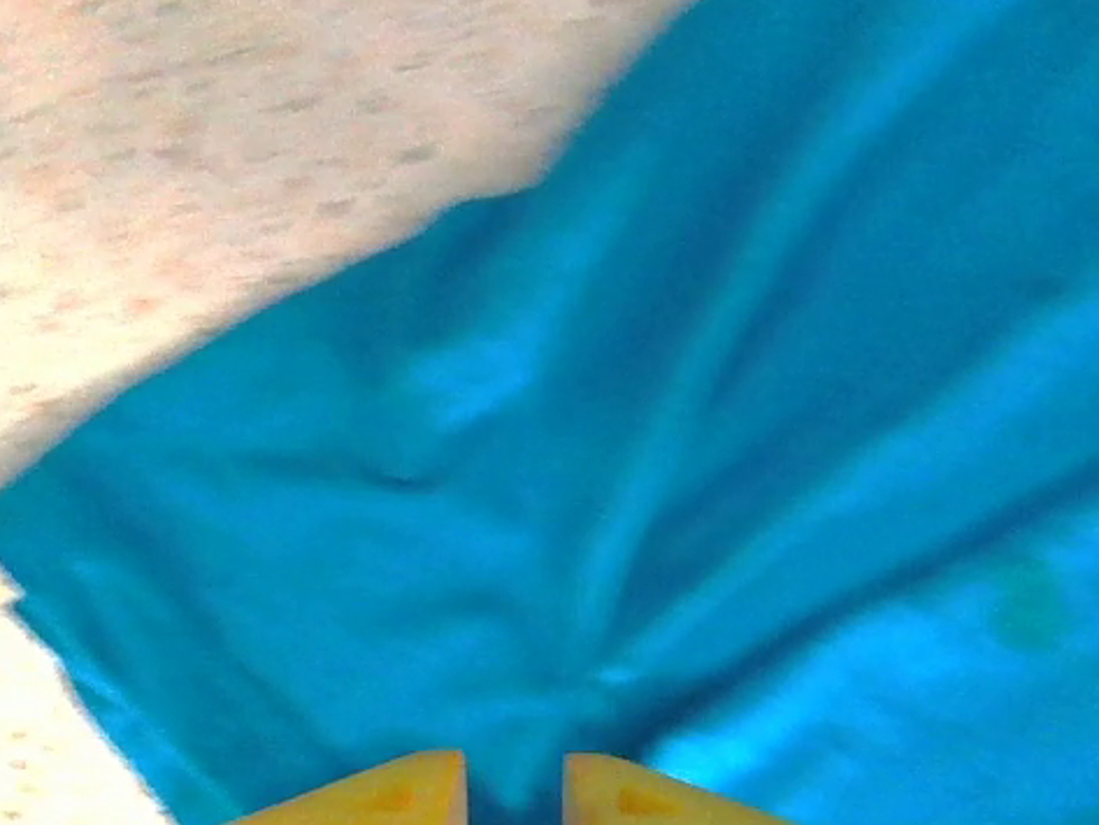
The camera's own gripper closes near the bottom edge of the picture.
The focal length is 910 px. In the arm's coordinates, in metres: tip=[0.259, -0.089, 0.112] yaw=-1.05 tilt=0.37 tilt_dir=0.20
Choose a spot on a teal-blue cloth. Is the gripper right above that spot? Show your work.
Teal-blue cloth: pixel (781, 458)
Going straight down, the gripper lands at: (458, 577)
Error right in the image ≈ 0.068 m
Error up in the image ≈ 0.024 m
Image right, in the arm's axes = (cos(yaw), sin(yaw)) = (cos(-1.05), sin(-1.05)) = (0.498, -0.867)
Image up, in the arm's axes = (-sin(yaw), cos(yaw)) = (0.867, 0.498)
Move = error right × image right + error up × image up = 0.068 × (0.498, -0.867) + 0.024 × (0.867, 0.498) = (0.055, -0.047) m
Target = tip + move = (0.259, -0.089) + (0.055, -0.047) = (0.314, -0.136) m
Distance to move = √(0.055² + (-0.047)²) = 0.072 m
Lined up (within 0.02 m)? 0.072 ≥ 0.02, so no
